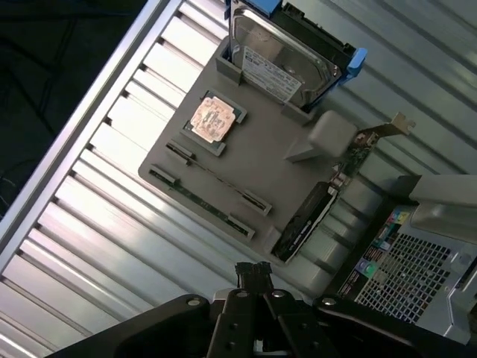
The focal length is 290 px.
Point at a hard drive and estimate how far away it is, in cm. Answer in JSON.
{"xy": [285, 55], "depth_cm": 23.7}
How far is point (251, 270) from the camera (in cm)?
14.8
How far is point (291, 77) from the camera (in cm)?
26.6
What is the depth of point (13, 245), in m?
0.366
